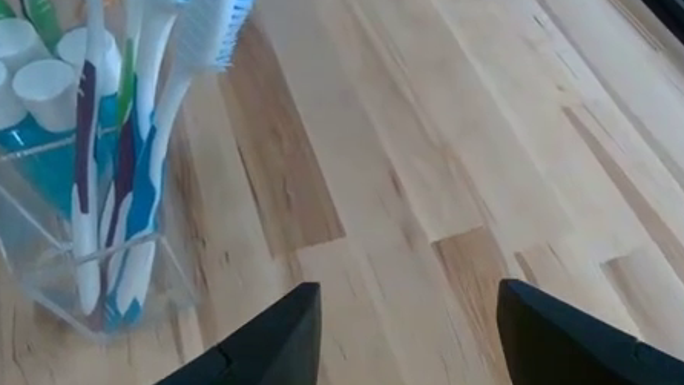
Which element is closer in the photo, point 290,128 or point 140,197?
point 140,197

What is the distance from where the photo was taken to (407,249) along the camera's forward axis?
0.28 meters

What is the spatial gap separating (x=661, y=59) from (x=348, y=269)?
30.5 centimetres

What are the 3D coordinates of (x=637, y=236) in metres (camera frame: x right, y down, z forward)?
(0.179, 0.027, 0.289)

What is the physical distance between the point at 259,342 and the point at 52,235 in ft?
0.75

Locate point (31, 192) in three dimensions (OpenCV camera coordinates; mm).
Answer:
(-138, 0, 228)

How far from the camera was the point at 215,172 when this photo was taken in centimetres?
29.9

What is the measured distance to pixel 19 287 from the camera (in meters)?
0.25

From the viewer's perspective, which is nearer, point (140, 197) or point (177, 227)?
point (140, 197)

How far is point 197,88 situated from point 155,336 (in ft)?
0.54

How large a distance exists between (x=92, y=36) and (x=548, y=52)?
311 mm

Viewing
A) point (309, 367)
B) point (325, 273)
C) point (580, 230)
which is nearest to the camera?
point (309, 367)

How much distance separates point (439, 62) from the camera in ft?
1.18

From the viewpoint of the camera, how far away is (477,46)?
0.37 meters

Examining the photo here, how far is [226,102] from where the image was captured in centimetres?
32.9

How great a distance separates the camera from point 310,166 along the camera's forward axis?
30.5 cm

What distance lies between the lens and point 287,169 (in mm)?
303

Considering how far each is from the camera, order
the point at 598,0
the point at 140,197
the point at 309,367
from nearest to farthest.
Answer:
the point at 309,367
the point at 140,197
the point at 598,0

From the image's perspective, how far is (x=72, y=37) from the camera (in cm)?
21.6

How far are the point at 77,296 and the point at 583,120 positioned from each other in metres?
0.33

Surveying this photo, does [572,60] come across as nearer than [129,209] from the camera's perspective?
No

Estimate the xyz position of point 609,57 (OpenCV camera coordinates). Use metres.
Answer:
(0.207, -0.104, 0.373)

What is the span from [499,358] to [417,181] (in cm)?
11.2
